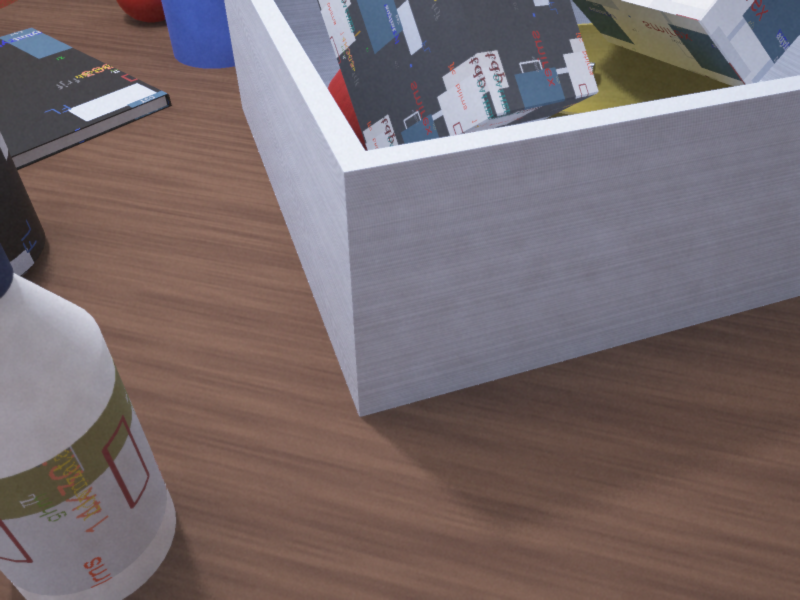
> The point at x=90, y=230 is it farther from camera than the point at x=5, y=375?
Yep
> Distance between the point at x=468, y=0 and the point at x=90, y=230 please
24.8 cm
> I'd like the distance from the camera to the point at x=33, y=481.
17.6 cm
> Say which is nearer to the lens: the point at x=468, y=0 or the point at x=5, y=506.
The point at x=5, y=506
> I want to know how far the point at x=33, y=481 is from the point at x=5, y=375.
3.3 cm
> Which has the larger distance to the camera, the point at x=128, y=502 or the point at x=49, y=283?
The point at x=49, y=283
